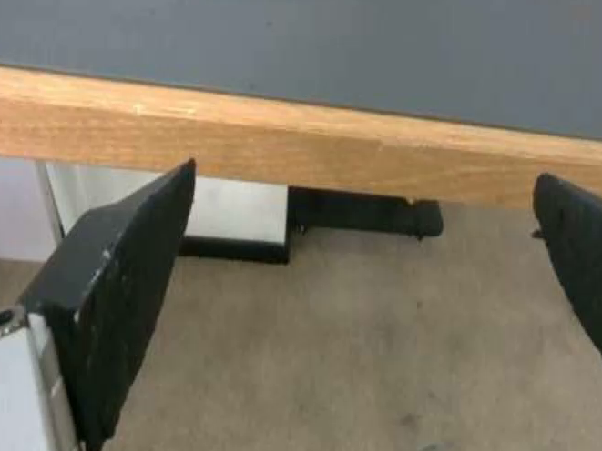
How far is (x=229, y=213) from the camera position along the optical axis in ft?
3.765

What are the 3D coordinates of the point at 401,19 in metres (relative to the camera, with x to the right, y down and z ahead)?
(0.055, -0.084, 0.233)

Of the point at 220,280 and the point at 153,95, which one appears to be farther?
the point at 220,280

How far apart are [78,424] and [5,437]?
0.65 inches

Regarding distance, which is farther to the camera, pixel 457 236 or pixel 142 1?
pixel 457 236

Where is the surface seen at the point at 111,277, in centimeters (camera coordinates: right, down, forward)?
(-3.6, 0.7, 8.8)

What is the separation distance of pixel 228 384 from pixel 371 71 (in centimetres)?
83.5

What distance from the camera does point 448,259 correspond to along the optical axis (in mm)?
1214

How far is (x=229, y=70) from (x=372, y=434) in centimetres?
82.9

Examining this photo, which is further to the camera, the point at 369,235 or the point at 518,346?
the point at 369,235

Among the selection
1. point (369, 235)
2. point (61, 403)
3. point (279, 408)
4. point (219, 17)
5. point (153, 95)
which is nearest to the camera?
point (61, 403)

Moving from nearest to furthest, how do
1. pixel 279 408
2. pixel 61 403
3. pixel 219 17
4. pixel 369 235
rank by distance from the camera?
pixel 61 403
pixel 219 17
pixel 279 408
pixel 369 235

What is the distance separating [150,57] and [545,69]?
0.192m

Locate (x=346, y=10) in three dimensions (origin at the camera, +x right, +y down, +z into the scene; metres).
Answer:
(0.025, -0.087, 0.231)

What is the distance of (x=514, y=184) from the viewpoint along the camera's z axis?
0.586ft

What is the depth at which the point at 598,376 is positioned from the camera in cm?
102.4

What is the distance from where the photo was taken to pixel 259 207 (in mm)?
1138

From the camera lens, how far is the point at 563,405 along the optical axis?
0.974 meters

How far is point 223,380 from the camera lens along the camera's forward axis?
958mm

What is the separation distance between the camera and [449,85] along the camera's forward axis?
19.7 centimetres

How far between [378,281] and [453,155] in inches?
39.19

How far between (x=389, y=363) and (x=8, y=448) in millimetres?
996

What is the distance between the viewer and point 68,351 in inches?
3.11
